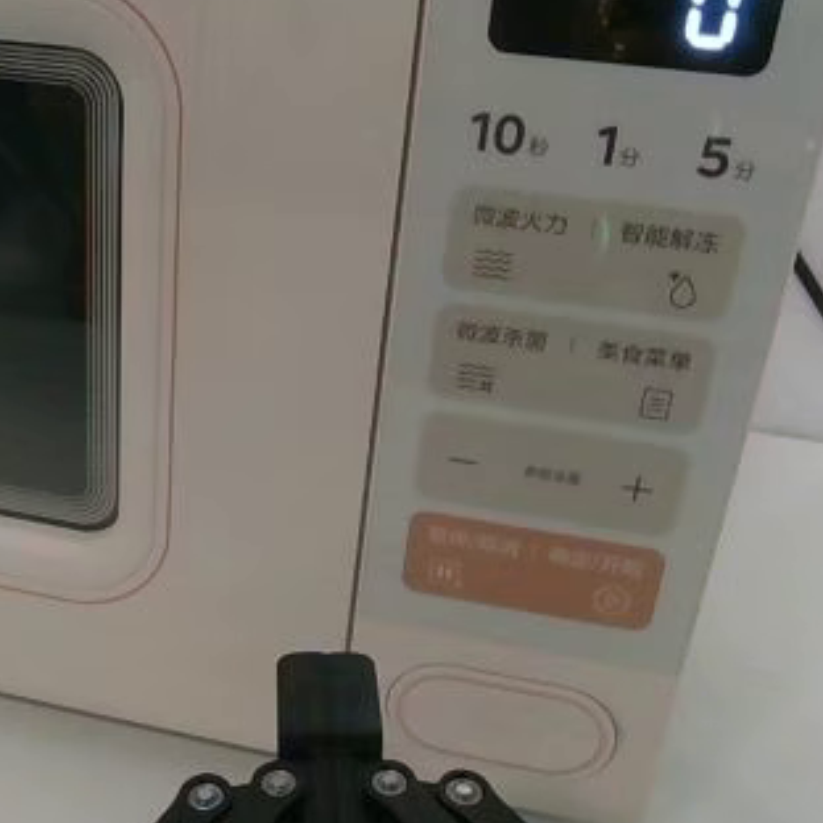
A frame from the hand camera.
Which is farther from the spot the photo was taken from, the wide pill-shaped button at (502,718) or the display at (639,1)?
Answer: wide pill-shaped button
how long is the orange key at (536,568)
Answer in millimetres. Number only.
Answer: 58
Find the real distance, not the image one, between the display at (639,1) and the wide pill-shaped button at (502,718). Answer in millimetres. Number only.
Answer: 175
